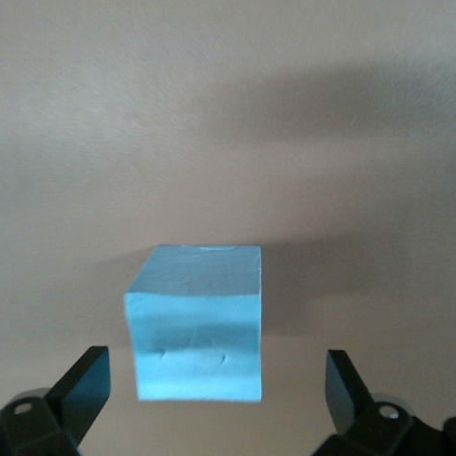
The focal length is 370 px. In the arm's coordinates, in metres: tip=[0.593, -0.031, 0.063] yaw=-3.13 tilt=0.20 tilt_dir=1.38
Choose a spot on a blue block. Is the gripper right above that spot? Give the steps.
Blue block: at (196, 318)
Spot straight below the gripper: (218, 370)
Gap right in the image ≈ -0.008 m
Gap up in the image ≈ 0.027 m
Image right, in the arm's axes = (cos(yaw), sin(yaw)) = (cos(-3.13), sin(-3.13)) = (-1.000, -0.012)
Image up, in the arm's axes = (-sin(yaw), cos(yaw)) = (0.012, -1.000)
Move = gap right × image right + gap up × image up = -0.008 × (-1.000, -0.012) + 0.027 × (0.012, -1.000) = (0.008, -0.027) m
Goal = tip + move = (0.593, -0.031) + (0.008, -0.027) = (0.601, -0.058) m
Length of the move = √(0.008² + (-0.027)²) = 0.028 m
Lined up (within 0.02 m)? 0.028 ≥ 0.02, so no
